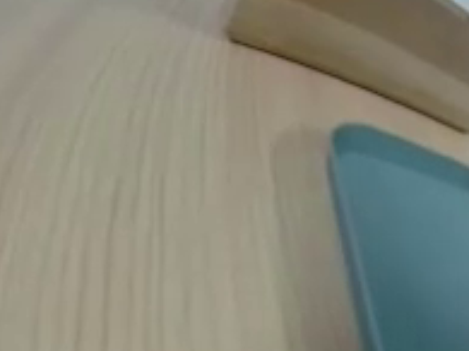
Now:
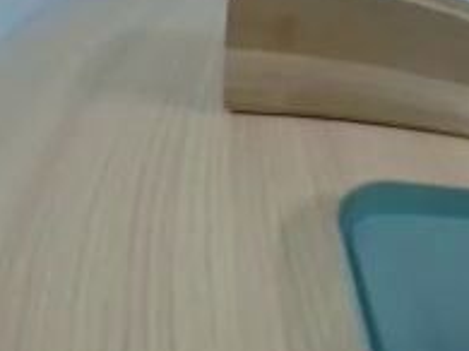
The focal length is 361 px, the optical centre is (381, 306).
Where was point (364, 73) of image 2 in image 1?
[358, 37]
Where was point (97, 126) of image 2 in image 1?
[104, 22]
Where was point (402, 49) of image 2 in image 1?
[396, 24]
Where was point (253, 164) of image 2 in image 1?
[248, 88]
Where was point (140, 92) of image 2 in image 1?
[147, 5]
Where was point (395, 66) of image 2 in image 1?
[386, 37]
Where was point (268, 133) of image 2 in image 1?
[262, 67]
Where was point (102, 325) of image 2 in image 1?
[96, 180]
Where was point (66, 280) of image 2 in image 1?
[64, 136]
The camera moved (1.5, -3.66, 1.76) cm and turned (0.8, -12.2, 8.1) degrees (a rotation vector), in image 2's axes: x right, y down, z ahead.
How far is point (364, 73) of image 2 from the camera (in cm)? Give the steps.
In image 1: (358, 37)
Lens distortion: too large to triangulate
Estimated depth: about 19.6 cm
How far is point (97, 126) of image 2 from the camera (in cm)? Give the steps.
In image 1: (104, 22)
Lens distortion: too large to triangulate
Estimated depth: about 15.7 cm
